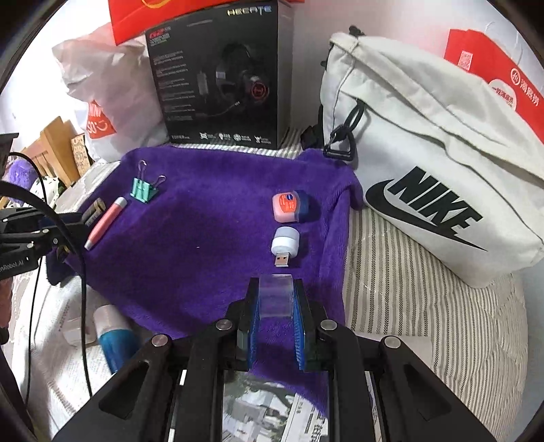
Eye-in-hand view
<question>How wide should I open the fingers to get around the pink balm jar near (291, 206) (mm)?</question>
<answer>36</answer>
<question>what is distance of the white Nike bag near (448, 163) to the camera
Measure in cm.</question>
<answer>12.9</answer>
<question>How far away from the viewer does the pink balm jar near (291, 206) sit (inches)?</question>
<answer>8.1</answer>
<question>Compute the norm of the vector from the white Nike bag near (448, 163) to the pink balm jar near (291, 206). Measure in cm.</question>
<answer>15.9</answer>
